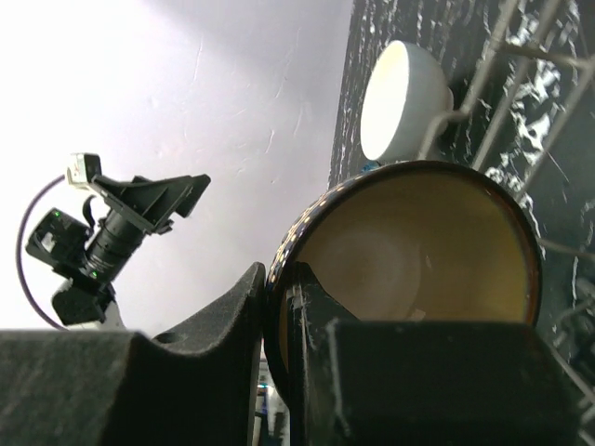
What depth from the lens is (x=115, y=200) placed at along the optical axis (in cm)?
44.8

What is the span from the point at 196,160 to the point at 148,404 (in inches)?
33.68

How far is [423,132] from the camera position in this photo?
1.107 ft

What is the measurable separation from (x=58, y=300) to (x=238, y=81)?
0.568 m

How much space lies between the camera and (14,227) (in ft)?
2.715

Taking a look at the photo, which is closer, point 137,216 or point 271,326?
point 271,326

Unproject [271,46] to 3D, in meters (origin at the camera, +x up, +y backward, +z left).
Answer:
(0.401, -0.812, 0.059)

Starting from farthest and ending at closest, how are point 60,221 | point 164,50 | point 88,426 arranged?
1. point 164,50
2. point 60,221
3. point 88,426

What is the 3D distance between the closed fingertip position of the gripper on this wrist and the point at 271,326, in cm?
2.8

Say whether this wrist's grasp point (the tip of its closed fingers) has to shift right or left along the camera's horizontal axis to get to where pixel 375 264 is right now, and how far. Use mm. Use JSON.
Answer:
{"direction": "right", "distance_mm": 45}

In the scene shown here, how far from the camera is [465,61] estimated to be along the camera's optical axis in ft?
1.135

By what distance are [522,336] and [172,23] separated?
91.3 centimetres

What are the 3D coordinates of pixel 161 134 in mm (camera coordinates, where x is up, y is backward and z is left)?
(208, -824, 310)

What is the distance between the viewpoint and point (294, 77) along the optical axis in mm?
833

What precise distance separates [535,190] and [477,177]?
0.466ft

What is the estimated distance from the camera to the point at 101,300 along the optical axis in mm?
541

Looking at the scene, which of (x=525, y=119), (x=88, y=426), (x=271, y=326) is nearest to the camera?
(x=88, y=426)

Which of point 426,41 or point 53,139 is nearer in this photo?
point 426,41

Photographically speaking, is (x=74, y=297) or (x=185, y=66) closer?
(x=74, y=297)

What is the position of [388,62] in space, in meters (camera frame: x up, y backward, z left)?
(0.166, -0.369, -0.091)

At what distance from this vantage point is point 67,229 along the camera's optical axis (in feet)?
1.595

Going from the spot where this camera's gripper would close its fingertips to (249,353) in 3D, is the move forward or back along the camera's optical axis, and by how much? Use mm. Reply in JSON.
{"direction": "back", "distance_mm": 57}

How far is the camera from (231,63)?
0.809 m

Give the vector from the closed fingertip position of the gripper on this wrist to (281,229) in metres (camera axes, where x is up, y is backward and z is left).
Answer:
(0.008, -0.759, 0.034)

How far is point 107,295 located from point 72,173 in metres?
0.191

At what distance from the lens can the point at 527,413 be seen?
29 mm

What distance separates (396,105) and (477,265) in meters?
0.217
